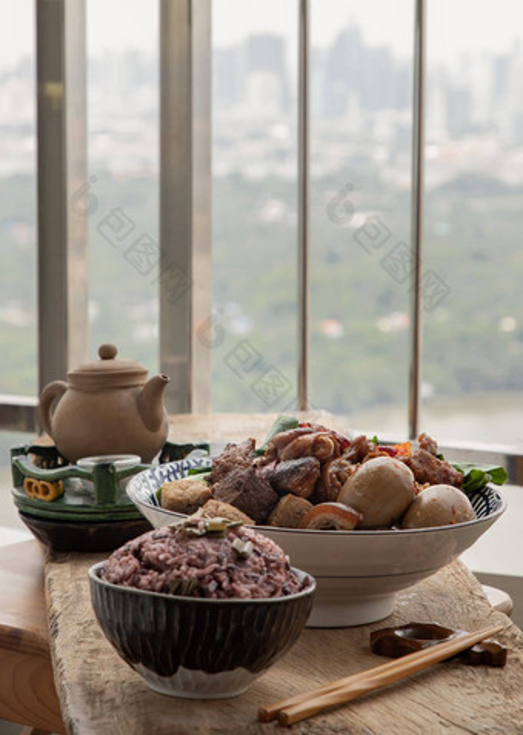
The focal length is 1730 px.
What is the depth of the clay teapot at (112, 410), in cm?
141.6
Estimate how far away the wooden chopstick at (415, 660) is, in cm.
99.3
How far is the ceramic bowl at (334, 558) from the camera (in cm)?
106.9
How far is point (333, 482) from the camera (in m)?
1.109
